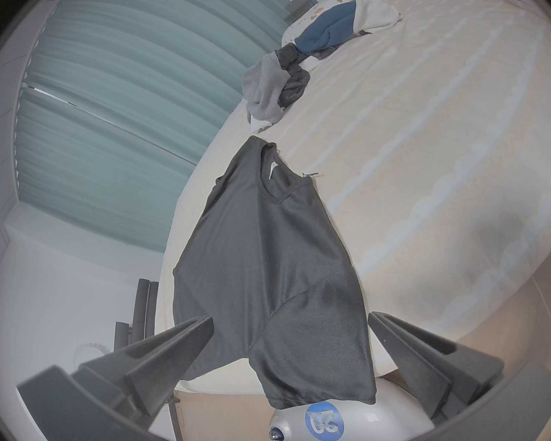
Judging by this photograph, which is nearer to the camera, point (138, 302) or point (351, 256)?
point (351, 256)

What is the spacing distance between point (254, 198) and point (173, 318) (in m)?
0.542

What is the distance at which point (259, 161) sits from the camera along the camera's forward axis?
13.53 inches

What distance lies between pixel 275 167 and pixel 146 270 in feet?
8.829

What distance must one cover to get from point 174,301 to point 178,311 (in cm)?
8.7

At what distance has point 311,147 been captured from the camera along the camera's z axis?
0.255 m

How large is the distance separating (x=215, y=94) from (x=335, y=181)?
5.134 feet

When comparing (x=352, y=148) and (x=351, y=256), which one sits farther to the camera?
(x=352, y=148)

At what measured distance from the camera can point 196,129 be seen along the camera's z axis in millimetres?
1394

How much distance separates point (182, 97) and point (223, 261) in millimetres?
1555

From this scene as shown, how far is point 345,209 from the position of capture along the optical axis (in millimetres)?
173

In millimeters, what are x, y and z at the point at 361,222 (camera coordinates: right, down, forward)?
(83, 1, 154)

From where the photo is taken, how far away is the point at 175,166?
156.5cm

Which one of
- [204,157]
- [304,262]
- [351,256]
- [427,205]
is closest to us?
[427,205]

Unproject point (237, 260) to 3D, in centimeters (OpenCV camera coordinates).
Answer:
(-6.8, 7.0, 29.0)

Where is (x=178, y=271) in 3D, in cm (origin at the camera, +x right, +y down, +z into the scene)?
(-37.1, 18.8, 58.2)

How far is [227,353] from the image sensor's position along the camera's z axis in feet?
0.726

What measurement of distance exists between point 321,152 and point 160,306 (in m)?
1.006

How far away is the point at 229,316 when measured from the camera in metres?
0.248

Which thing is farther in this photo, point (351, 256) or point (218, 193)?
point (218, 193)

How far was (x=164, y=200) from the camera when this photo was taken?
1.783 meters

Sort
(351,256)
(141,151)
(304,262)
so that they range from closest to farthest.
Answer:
1. (351,256)
2. (304,262)
3. (141,151)

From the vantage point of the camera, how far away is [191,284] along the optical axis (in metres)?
0.434
